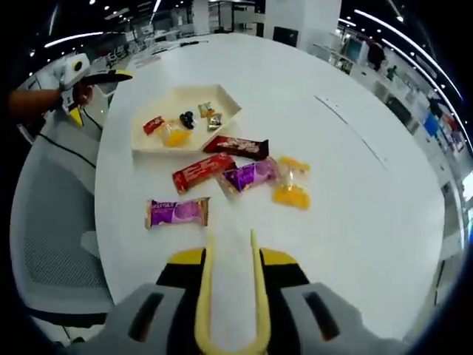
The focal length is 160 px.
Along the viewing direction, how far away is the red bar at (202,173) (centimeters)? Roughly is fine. 21 centimeters.
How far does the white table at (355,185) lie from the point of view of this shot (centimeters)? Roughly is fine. 21 centimeters.
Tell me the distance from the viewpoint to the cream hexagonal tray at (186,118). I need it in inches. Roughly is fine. 10 inches.
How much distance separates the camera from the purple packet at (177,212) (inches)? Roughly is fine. 7 inches.
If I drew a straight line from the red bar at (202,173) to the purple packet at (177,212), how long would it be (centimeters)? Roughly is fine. 6 centimeters.
